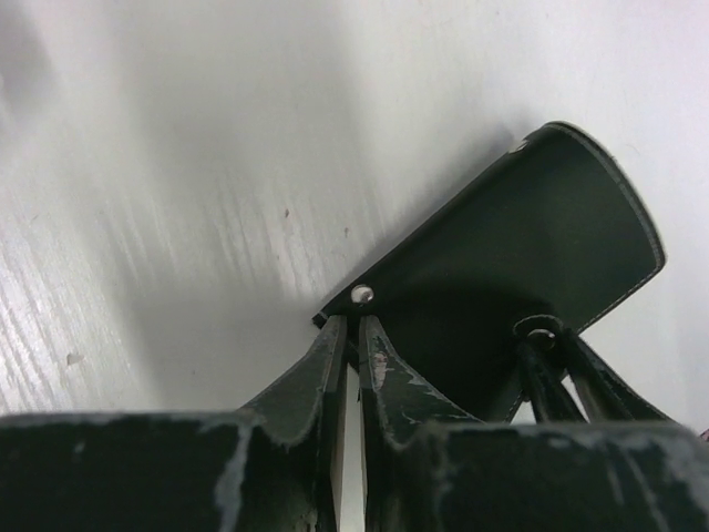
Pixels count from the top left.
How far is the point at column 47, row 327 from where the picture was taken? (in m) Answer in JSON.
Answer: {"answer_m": 0.119}
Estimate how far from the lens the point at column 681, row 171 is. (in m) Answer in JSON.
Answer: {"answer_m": 0.221}
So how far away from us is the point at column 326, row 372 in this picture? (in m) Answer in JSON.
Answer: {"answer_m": 0.096}
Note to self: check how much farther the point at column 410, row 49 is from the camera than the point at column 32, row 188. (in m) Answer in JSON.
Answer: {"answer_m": 0.040}
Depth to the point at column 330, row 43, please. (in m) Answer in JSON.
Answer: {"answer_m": 0.144}
